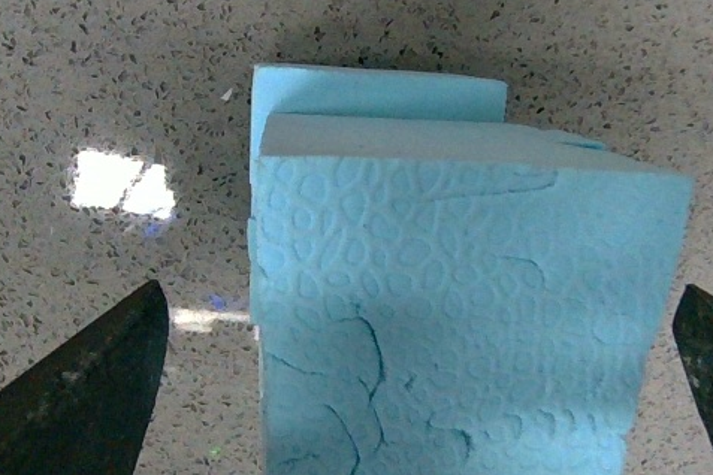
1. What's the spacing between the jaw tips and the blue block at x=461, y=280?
0.022 metres, roughly.
